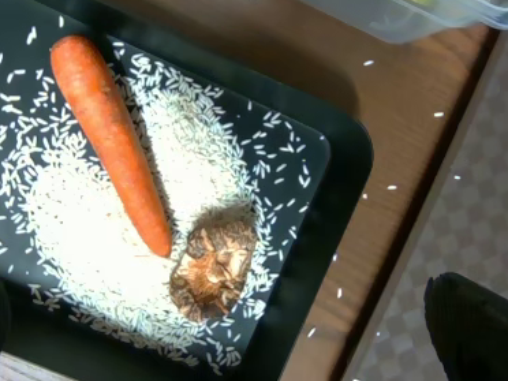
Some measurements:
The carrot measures 23 mm across.
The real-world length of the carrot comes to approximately 126 mm.
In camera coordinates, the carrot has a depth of 238 mm.
